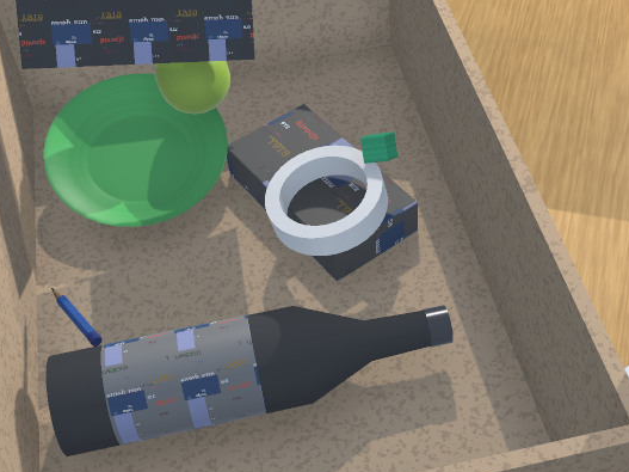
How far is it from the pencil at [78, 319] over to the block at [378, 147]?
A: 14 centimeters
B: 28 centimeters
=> B
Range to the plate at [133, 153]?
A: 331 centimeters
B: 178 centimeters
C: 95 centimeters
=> C
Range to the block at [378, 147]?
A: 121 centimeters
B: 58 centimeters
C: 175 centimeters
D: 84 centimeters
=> D
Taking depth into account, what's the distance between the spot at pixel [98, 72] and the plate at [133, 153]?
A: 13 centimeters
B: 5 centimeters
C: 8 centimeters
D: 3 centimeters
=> A
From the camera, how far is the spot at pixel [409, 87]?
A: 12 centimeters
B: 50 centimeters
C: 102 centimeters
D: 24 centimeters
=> C
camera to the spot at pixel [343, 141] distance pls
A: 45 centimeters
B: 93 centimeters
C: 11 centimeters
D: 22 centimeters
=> B
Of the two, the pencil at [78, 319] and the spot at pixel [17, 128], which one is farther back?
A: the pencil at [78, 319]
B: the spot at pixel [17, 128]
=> B
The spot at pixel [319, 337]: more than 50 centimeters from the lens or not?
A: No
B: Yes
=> B
